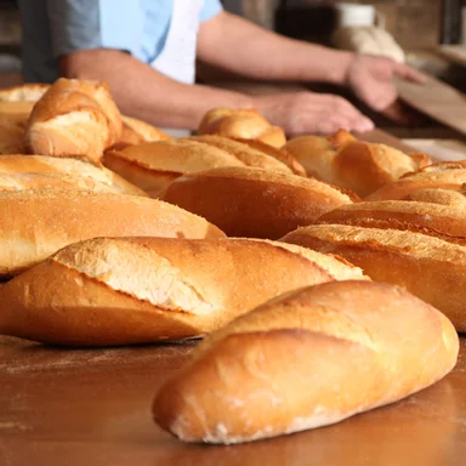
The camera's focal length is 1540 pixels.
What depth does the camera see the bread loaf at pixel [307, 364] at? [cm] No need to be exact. 109 cm.
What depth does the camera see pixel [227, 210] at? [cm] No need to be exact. 143 cm.
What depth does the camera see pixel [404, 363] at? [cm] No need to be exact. 113 cm.
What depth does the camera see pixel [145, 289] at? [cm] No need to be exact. 121 cm.
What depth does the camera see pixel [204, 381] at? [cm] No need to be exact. 107 cm.
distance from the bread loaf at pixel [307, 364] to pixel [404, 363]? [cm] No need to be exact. About 8 cm, straight-line.
